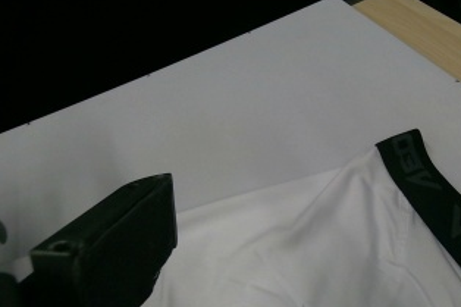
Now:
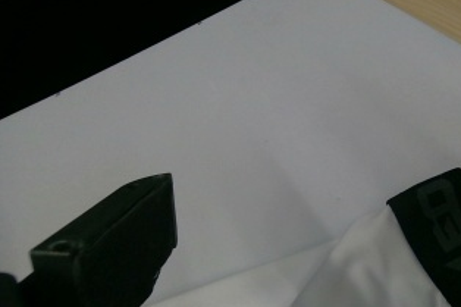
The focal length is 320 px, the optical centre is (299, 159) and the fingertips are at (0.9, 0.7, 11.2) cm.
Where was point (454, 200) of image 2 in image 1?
[412, 145]
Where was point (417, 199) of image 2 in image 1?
[392, 144]
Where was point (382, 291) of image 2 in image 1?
[370, 190]
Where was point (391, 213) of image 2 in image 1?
[377, 150]
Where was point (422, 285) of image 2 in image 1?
[391, 187]
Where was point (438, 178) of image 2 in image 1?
[405, 133]
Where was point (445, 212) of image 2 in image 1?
[407, 152]
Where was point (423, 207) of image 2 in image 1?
[395, 149]
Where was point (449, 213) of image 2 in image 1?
[409, 153]
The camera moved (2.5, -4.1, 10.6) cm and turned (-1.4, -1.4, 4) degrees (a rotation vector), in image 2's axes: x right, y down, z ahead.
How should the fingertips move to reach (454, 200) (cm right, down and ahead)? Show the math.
Match in image 1: (412, 145)
Lens distortion: small
Without the rotation = (412, 145) rotated by (1.4, 1.4, -4) degrees = (420, 129)
Disparity in y = 129 − 200 = -71 px
Pixels from centre = 129 − 159 = -30 px
Depth = (focal length × move down − pixels from centre × move ahead) / disparity = (320 × (-4.1) − (-30) × 10.6) / (-71) = (-1312 − (-318)) / (-71) = -994 / (-71) = 14.0 cm
Right of the camera = (x − centre x) × depth / focal length = (454 − 299) × 14.0 / 320 = 6.8 cm
Down from the camera = (y − centre y) × depth / focal length = (200 − 159) × 14.0 / 320 = 1.8 cm
From the fingertips = (right, down, depth) − fingertips = (6.8, 1.8, 14.0) − (0.9, 0.7, 11.2) = (5.9, 1.1, 2.8) cm
Is that point where the fingertips would close? no
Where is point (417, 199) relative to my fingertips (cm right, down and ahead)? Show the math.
Match in image 1: (392, 144)
Lens distortion: small
Without the rotation = (392, 144) rotated by (1.4, 1.4, -4) degrees = (399, 129)
Disparity in y = 129 − 199 = -70 px
Pixels from centre = 129 − 159 = -30 px
Depth = (focal length × move down − pixels from centre × move ahead) / disparity = (320 × (-4.1) − (-30) × 10.6) / (-70) = (-1312 − (-318)) / (-70) = -994 / (-70) = 14.2 cm
Right of the camera = (x − centre x) × depth / focal length = (417 − 299) × 14.2 / 320 = 5.2 cm
Down from the camera = (y − centre y) × depth / focal length = (199 − 159) × 14.2 / 320 = 1.8 cm
From the fingertips = (right, down, depth) − fingertips = (5.2, 1.8, 14.2) − (0.9, 0.7, 11.2) = (4.3, 1.1, 3.0) cm
Is that point where the fingertips would close? no
